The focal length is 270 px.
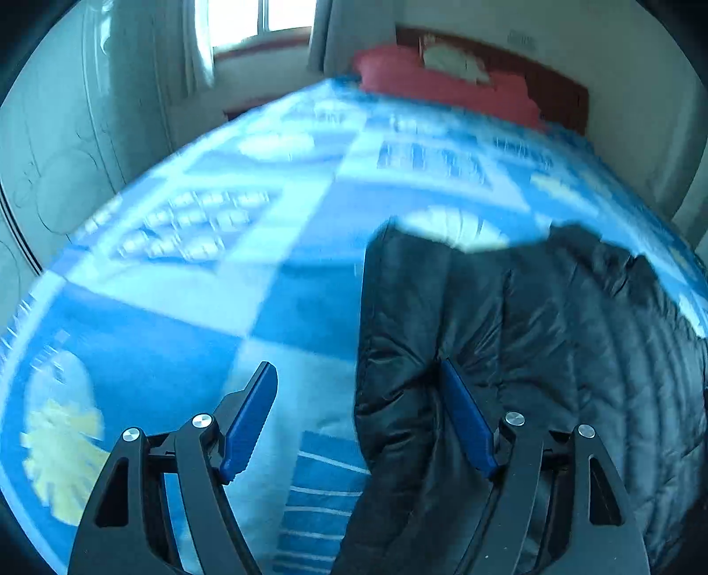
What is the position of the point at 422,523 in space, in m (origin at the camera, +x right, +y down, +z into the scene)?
(0.026, 0.089, 0.077)

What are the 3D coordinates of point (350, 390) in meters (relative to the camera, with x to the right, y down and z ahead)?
(-0.003, 0.045, 0.126)

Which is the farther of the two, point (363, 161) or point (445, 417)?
point (363, 161)

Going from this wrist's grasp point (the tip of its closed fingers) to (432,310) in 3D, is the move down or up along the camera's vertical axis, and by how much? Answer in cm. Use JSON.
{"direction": "up", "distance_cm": 2.8}

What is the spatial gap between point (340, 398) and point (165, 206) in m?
0.296

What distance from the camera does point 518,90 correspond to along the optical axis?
0.796 meters

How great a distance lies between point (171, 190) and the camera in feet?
0.901

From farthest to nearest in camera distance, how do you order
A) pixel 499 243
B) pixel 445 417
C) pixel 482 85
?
pixel 482 85 > pixel 499 243 > pixel 445 417

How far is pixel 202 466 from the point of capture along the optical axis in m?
0.050

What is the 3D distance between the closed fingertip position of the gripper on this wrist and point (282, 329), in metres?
0.047

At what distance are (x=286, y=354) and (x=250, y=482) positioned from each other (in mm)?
68

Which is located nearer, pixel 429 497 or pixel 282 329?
pixel 429 497

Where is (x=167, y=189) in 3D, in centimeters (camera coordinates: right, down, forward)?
(-25.5, -14.5, 27.8)

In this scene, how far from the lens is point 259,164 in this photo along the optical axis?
31.6 centimetres

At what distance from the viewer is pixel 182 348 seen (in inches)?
5.12

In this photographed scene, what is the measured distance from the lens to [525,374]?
119 millimetres

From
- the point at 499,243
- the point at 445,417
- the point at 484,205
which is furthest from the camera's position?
the point at 484,205

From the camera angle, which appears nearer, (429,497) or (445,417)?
(429,497)

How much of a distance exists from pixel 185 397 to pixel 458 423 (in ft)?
0.418

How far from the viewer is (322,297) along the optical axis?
0.161 metres

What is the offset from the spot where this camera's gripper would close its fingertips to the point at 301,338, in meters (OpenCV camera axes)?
(-0.029, -0.013, 0.012)

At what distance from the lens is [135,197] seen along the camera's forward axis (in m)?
0.268

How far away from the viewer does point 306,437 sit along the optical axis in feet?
0.357

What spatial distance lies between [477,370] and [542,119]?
1565mm

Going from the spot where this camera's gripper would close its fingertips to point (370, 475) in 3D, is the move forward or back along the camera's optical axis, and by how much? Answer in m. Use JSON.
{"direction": "back", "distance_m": 0.031}

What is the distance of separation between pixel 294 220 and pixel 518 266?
7.25 inches

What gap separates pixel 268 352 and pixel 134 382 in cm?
8.7
